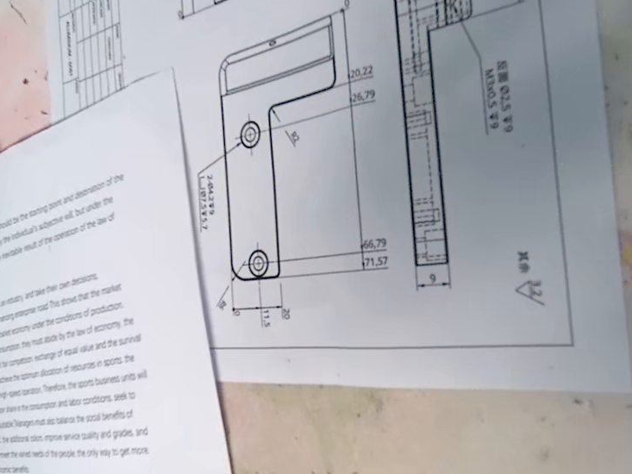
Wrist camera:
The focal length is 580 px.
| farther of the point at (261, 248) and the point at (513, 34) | The point at (261, 248) |
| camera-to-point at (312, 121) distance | 0.181 m |
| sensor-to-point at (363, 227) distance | 0.171 m |
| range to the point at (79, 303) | 0.238 m |
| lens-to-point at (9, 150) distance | 0.266 m |
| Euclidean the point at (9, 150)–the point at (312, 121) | 0.165 m |
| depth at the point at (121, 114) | 0.226 m |
